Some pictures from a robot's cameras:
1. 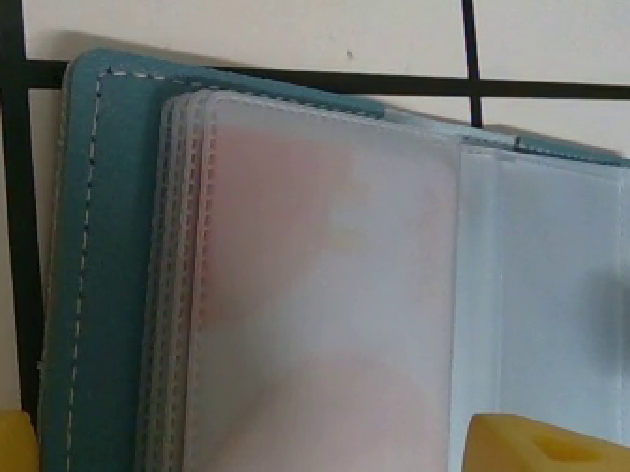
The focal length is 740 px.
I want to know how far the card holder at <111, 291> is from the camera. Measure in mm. 100 mm
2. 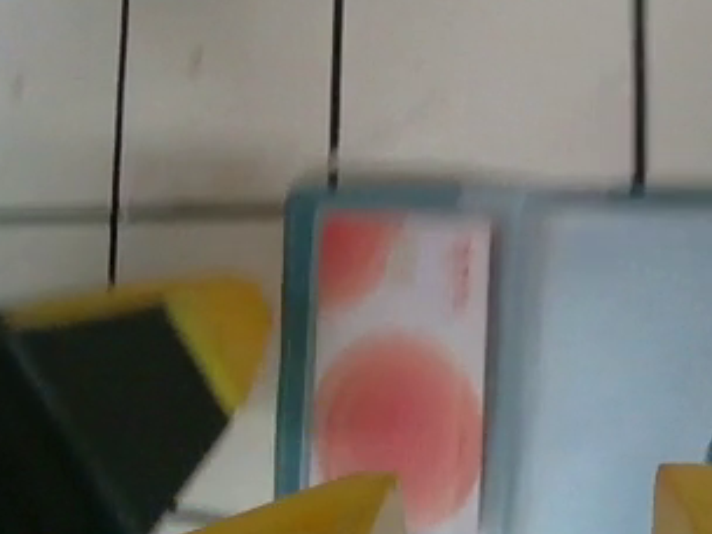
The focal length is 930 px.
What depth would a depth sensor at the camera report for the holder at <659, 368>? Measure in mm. 222 mm
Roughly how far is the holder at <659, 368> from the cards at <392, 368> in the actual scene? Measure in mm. 81 mm
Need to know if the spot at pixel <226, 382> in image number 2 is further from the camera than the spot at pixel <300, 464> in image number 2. no
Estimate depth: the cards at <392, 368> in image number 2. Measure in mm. 272 mm
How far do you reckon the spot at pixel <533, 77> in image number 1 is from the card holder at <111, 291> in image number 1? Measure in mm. 116 mm
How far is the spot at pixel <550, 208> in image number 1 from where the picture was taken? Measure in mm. 172 mm
